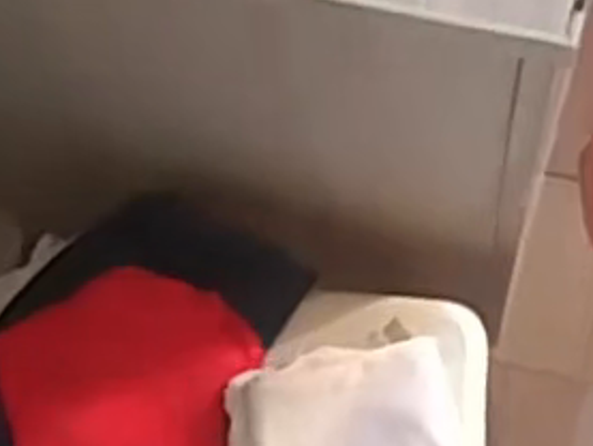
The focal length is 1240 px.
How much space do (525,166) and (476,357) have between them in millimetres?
136

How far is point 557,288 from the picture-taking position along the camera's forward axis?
1.262 metres

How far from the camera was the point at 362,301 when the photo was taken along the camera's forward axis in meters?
0.866

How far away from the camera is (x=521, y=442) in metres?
1.235

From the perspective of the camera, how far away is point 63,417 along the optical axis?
81.0cm

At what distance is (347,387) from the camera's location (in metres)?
0.809

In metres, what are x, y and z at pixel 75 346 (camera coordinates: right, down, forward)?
(-0.146, 0.082, 0.822)

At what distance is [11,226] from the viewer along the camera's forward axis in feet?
3.965

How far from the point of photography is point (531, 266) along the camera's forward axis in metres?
1.263

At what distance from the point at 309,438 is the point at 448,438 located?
0.093m

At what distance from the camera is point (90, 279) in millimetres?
833

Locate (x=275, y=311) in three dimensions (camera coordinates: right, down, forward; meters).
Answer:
(-0.015, 0.062, 0.862)

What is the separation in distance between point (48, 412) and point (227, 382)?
119 millimetres

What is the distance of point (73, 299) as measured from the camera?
2.718 feet

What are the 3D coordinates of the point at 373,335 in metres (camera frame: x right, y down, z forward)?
(0.054, 0.078, 0.857)

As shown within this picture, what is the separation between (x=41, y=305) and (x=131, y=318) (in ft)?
0.197

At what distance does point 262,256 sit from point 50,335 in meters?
0.163

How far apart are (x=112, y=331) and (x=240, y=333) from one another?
86 millimetres
